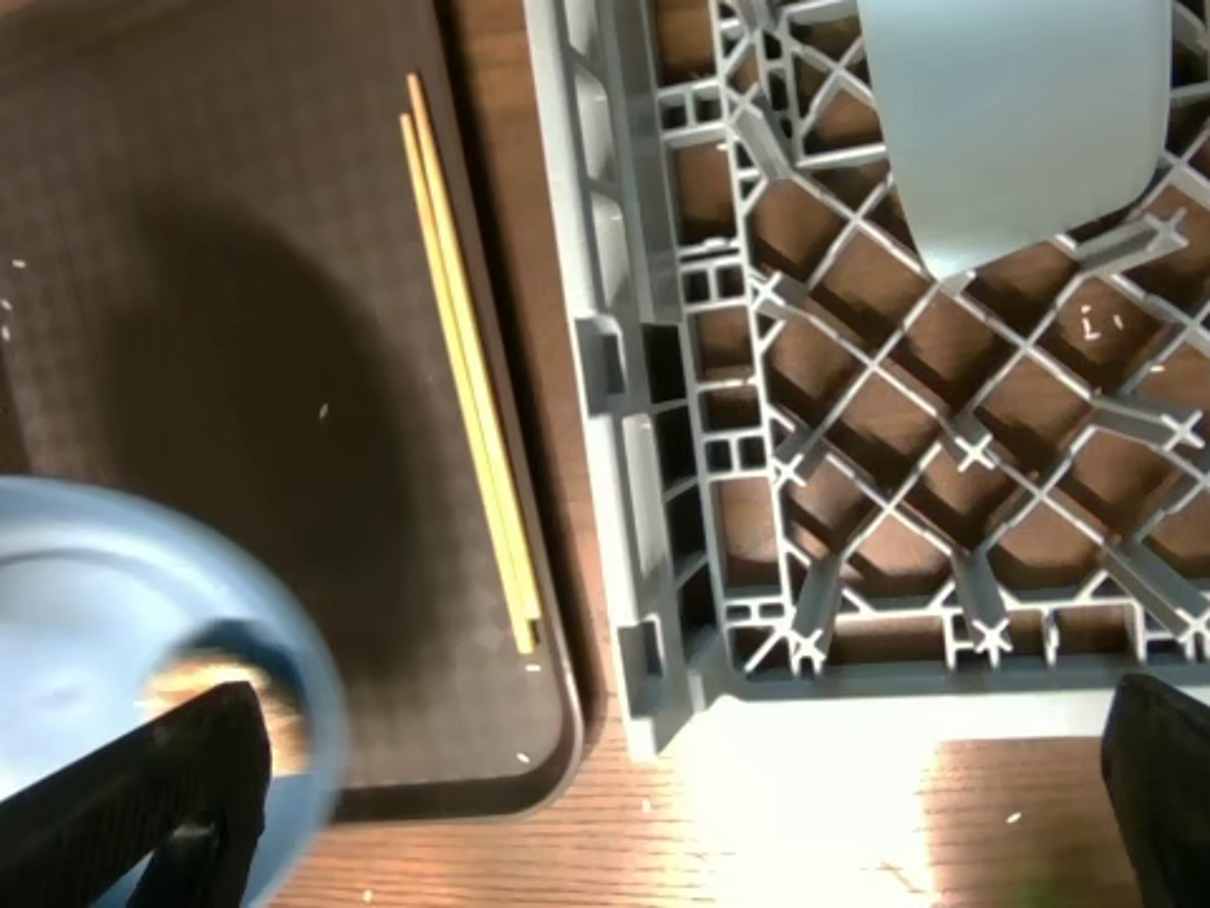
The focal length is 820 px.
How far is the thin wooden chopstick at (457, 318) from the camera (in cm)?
35.7
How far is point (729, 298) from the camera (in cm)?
31.5
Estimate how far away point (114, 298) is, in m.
0.399
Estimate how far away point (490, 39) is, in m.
0.341
